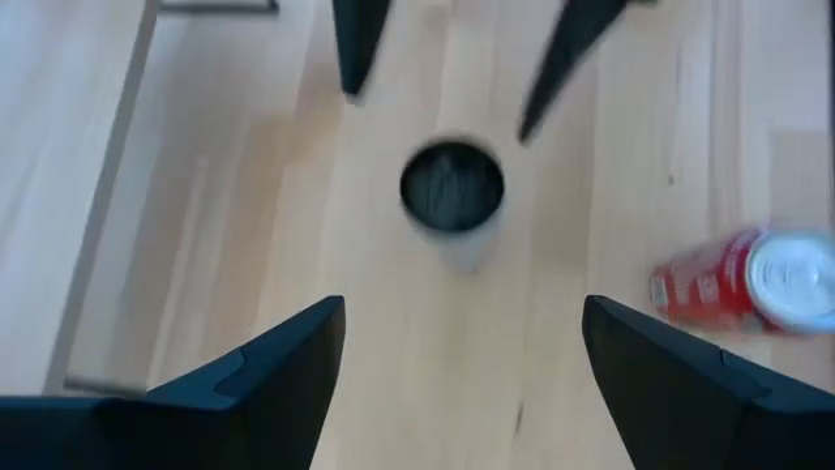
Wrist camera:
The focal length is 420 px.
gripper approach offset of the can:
127mm.
